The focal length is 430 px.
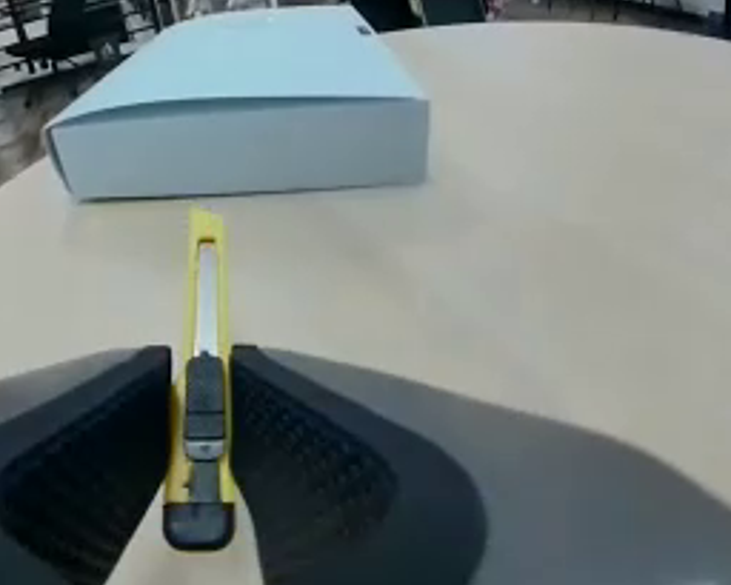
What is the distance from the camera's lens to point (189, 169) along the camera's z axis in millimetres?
241

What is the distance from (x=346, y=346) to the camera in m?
0.188

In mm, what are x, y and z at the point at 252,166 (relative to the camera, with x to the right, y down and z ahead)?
(-65, -73, 246)

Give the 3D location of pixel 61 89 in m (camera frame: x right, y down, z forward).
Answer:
(-2.351, -1.497, 2.537)

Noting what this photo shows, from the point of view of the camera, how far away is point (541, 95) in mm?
373

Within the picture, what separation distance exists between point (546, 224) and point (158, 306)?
0.206m

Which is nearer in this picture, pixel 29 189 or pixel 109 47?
pixel 29 189

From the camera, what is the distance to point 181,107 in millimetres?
212

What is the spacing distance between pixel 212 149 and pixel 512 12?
4.290m

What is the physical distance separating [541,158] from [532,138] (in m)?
0.029

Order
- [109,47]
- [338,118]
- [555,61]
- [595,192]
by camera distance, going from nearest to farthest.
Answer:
[338,118]
[595,192]
[555,61]
[109,47]

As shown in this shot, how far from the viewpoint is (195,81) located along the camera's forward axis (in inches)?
9.16

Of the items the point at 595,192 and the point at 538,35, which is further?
the point at 538,35

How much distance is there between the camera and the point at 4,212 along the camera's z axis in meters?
0.238

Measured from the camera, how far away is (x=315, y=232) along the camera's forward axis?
23.8 centimetres

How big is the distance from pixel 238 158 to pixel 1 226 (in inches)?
7.08

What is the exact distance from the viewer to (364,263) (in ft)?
0.732

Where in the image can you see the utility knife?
(204, 332)
